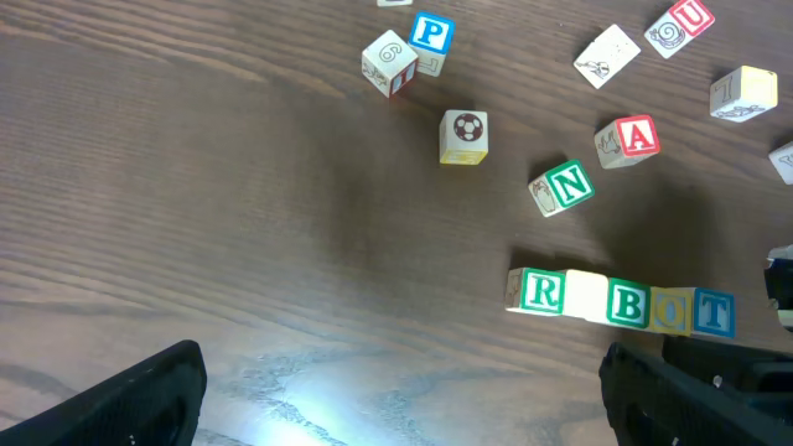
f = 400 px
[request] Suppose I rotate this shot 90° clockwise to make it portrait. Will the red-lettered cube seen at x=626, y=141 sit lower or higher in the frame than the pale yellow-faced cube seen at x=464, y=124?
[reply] lower
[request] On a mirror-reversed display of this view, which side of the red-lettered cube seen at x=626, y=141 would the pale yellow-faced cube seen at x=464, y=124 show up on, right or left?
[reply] right
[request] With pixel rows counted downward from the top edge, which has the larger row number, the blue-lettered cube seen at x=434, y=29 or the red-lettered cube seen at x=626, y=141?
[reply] the red-lettered cube
